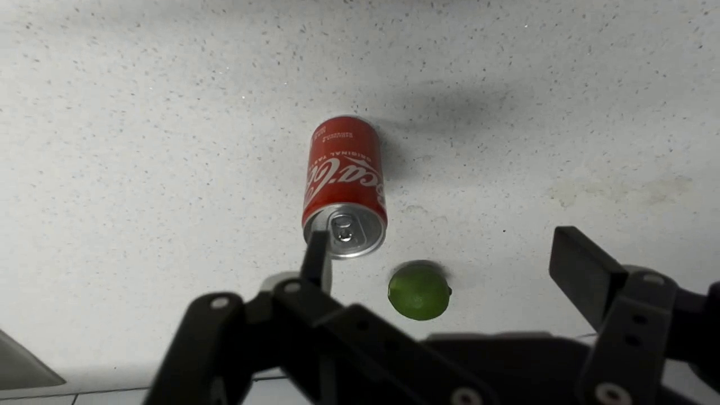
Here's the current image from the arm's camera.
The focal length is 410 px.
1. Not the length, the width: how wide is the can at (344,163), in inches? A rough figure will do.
2 in.
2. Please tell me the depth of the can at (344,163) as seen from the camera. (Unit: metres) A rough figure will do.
0.28 m.
